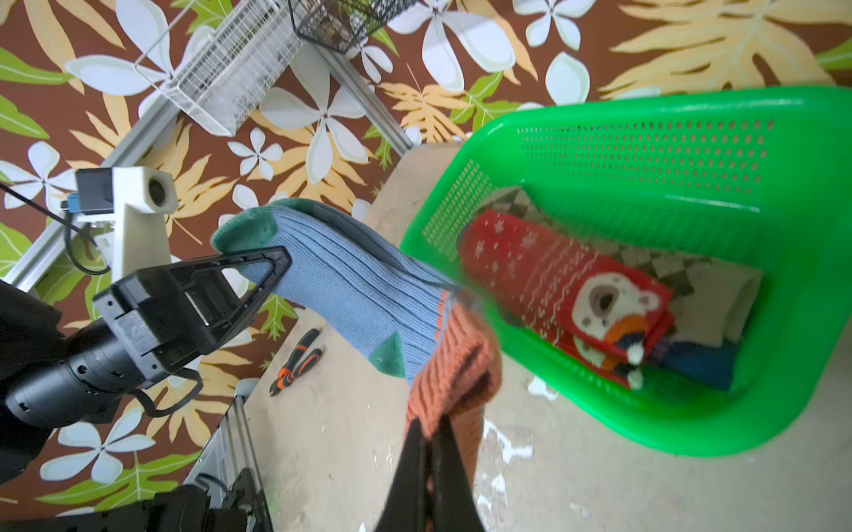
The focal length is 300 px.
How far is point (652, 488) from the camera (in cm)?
23.4
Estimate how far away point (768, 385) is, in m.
0.159
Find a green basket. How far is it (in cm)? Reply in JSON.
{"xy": [720, 174], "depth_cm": 27.9}
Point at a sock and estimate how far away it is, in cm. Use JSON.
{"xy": [380, 296], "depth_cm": 21.6}
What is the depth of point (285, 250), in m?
0.237
